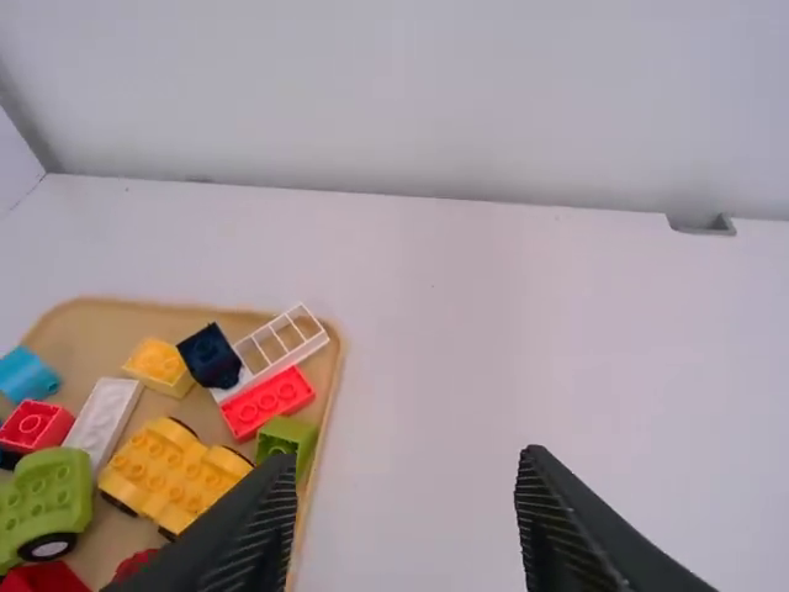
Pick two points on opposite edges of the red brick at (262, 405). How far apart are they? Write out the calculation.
Actual size ~ 6.3 cm
Edge pixels: (228, 425), (307, 381)
Size in pixels = sqrt((307 - 228)**2 + (425 - 381)**2) = 90 px
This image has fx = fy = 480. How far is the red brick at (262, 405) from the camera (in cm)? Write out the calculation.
Distance from the camera = focal length * actual size / size in pixels = 480 * 6.3 / 90 = 33.6 cm
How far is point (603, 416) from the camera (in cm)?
36.3
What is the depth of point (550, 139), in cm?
49.8
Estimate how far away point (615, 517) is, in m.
0.065
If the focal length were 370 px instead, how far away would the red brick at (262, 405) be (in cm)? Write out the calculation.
Distance from the camera = focal length * actual size / size in pixels = 370 * 6.3 / 90 = 25.9 cm
